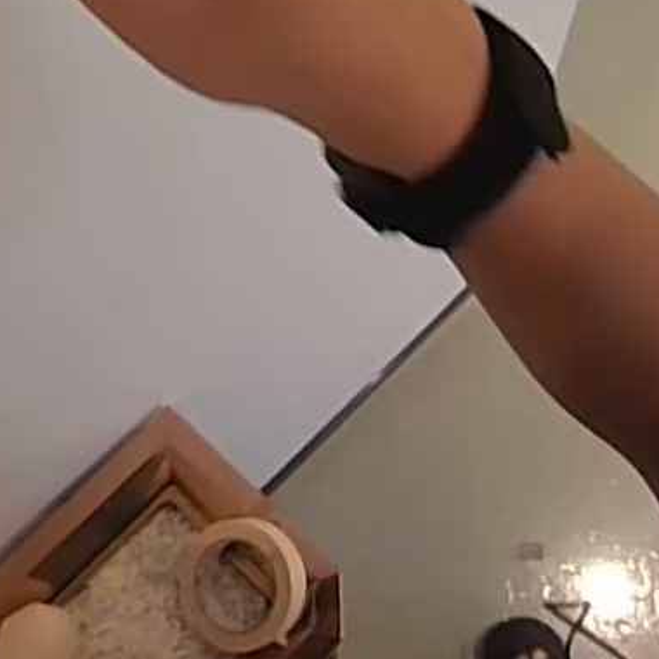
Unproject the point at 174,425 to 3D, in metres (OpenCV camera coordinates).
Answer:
(-0.144, 0.090, 0.915)

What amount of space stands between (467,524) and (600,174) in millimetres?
1360

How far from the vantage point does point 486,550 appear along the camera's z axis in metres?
1.569

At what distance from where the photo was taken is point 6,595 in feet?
2.915

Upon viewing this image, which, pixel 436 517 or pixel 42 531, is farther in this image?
pixel 436 517

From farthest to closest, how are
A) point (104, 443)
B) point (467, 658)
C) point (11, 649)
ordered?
point (467, 658) > point (104, 443) > point (11, 649)

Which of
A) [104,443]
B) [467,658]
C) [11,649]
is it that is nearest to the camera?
[11,649]

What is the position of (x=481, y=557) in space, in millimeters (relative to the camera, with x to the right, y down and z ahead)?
(242, 364, 1572)

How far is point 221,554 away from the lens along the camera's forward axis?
91.2 cm

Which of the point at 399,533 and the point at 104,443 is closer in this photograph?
the point at 104,443

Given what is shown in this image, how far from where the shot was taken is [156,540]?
0.921m

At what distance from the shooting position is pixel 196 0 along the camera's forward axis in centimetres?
18.2

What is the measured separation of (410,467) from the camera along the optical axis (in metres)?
1.618

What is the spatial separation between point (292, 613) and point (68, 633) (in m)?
0.200

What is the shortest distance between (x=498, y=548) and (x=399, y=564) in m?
0.165

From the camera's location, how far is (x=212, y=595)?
90.2 cm

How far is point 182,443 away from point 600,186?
68.8cm

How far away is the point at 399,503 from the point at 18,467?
33.82 inches

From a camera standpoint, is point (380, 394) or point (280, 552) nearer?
point (280, 552)

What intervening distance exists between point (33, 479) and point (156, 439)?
4.52 inches

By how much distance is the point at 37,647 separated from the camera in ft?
2.756

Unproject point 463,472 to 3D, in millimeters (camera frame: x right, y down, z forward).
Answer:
(216, 230, 1586)

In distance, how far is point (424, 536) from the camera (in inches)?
63.22
